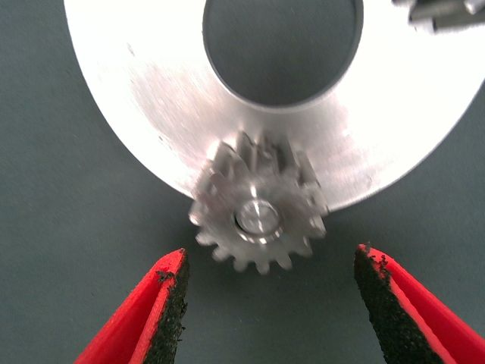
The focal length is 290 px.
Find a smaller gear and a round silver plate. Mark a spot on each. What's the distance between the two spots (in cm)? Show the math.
Smaller gear: pixel (258, 208), depth ≈ 9.4 cm
Round silver plate: pixel (410, 83), depth ≈ 9.9 cm
Gap in the image plane ≈ 6.7 cm
Depth gap = 9.9 − 9.4 = 0.5 cm
Straight-line distance = √(gap in the image plane² + depth gap²) = √(6.7² + 0.5²) = 6.7 cm
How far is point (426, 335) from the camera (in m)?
0.06
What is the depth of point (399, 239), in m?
0.14
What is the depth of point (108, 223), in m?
0.14
